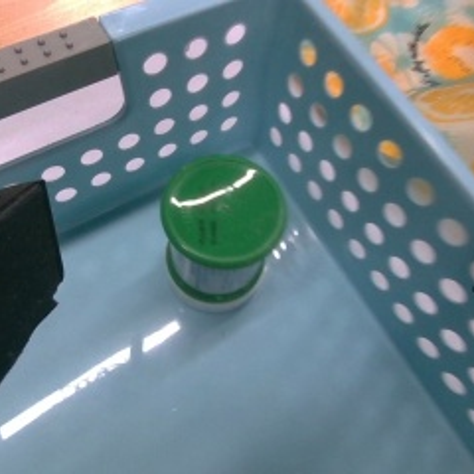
The estimated depth of the jar from the camera is thirteen centimetres.
To fit around the jar, the fingers should spread four centimetres.
